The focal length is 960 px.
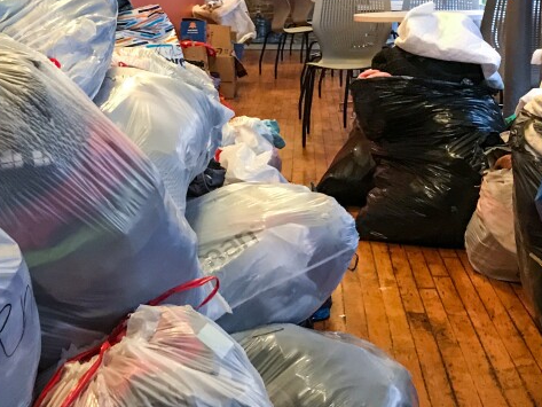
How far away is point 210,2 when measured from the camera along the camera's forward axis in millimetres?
7938

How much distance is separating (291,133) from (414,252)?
2.39 m

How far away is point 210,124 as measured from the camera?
2.13 meters

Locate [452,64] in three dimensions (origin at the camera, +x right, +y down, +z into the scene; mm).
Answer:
(633, -485, 3354)

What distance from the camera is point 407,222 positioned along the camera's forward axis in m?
3.32

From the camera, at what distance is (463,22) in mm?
3470

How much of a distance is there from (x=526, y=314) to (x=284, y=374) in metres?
1.29

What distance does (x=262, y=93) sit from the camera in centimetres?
761

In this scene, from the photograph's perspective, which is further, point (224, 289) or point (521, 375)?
point (521, 375)

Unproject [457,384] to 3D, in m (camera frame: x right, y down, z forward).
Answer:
(0.44, 0.42, 2.26)

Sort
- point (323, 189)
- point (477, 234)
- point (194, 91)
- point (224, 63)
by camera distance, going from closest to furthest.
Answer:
1. point (194, 91)
2. point (477, 234)
3. point (323, 189)
4. point (224, 63)

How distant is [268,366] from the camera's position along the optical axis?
1638mm

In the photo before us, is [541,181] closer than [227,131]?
Yes

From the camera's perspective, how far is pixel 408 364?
237 centimetres

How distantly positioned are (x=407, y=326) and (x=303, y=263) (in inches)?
28.0

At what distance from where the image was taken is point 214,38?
7244mm

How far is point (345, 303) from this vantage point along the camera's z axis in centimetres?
280

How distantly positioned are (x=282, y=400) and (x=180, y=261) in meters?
0.30

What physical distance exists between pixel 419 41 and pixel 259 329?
184 cm

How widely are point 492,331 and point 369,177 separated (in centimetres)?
126

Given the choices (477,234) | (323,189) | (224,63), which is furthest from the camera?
(224,63)

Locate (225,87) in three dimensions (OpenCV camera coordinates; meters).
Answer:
(-0.34, -0.87, 7.16)
